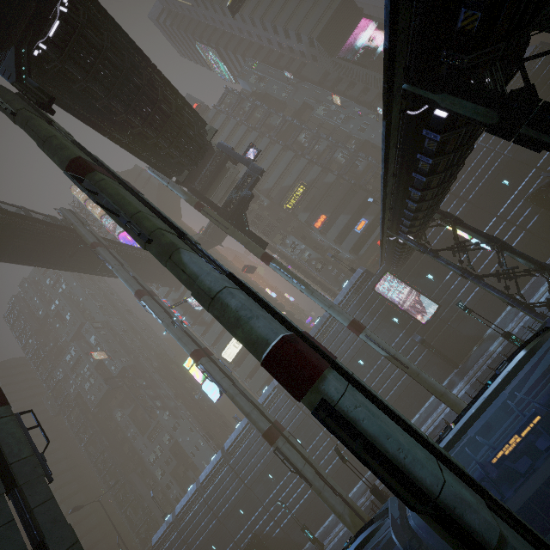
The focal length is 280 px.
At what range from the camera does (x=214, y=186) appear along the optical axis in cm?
3662

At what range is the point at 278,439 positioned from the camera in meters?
21.0

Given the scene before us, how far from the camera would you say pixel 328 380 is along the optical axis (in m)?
5.37

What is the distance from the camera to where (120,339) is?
206ft

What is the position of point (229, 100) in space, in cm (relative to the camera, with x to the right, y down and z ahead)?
(-990, -3745, 5919)

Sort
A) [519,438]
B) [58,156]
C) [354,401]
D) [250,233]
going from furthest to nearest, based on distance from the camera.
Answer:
1. [250,233]
2. [58,156]
3. [519,438]
4. [354,401]

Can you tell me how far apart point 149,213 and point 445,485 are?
9226 mm

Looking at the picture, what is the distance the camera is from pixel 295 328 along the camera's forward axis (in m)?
6.66

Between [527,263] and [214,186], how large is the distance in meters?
32.7

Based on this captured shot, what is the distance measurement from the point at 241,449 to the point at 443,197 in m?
35.6

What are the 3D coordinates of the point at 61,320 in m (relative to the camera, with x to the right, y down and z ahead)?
(-55.14, 11.87, 71.00)

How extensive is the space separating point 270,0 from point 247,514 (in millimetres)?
84731

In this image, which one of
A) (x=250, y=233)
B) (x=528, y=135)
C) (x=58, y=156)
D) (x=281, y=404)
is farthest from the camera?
(x=281, y=404)

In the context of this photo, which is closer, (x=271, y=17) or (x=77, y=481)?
(x=271, y=17)

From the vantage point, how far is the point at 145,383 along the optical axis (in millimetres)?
58750

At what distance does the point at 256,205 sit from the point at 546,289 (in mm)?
42745

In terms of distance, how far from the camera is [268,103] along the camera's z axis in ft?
192

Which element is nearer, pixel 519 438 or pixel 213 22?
pixel 519 438

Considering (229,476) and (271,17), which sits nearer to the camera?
(229,476)

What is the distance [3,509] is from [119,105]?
64.5 ft

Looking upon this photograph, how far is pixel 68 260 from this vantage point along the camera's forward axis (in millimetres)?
34281

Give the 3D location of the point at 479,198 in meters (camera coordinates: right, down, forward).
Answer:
(21.85, -8.23, 29.44)

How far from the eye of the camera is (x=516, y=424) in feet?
30.2
